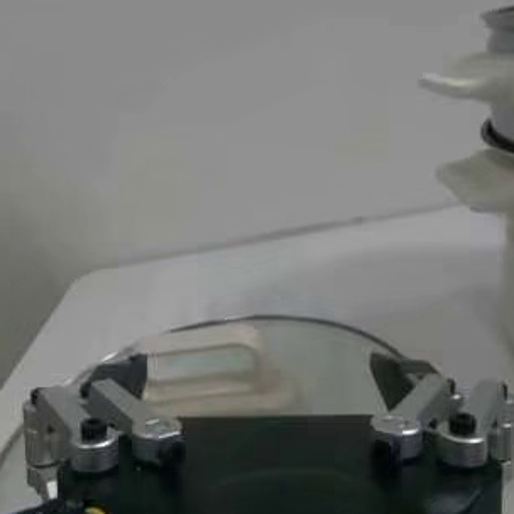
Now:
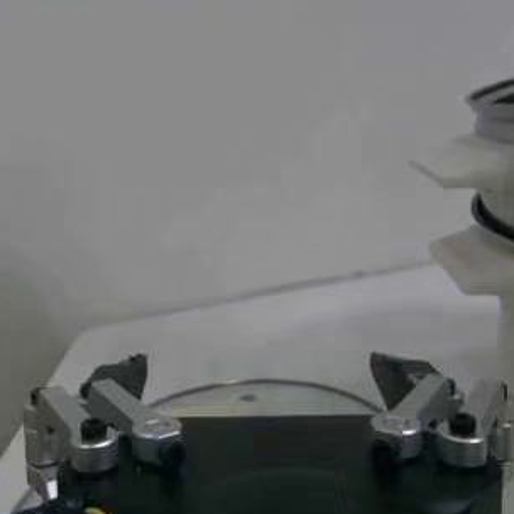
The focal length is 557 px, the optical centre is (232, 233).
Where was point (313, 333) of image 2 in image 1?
[313, 275]
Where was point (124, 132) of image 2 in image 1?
[121, 71]
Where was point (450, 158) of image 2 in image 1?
[462, 71]
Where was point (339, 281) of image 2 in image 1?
[339, 227]
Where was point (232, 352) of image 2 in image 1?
[231, 293]
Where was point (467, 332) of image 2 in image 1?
[469, 272]
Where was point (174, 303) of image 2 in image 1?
[172, 248]
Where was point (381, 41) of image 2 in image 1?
out of view
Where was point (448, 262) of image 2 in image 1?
[456, 185]
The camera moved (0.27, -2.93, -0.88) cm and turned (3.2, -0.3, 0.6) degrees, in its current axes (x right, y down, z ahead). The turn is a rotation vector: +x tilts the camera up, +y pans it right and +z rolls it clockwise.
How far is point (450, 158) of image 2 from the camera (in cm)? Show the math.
In image 1: (462, 71)
Lens distortion: small
Corrected for the turn = (462, 71) rotated by (-3.2, 0.3, -0.6) degrees = (461, 102)
Disparity in y = 102 - 158 = -56 px
Pixels from centre = 102 - 233 = -131 px
Depth = (focal length * move down - pixels from centre * move ahead) / disparity = (557 * (-2.93) - (-131) * (-0.88)) / (-56) = (-1632.01 - 115.28) / (-56) = -1747.29 / (-56) = 31.2 cm
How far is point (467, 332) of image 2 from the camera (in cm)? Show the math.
In image 1: (469, 272)
Lens distortion: small
Corrected for the turn = (469, 272) rotated by (-3.2, 0.3, -0.6) degrees = (474, 301)
Disparity in y = 301 - 332 = -31 px
Pixels from centre = 301 - 233 = 68 px
Depth = (focal length * move down - pixels from centre * move ahead) / disparity = (557 * (-2.93) - 68 * (-0.88)) / (-31) = (-1632.01 - (-59.84)) / (-31) = -1572.17 / (-31) = 50.7 cm
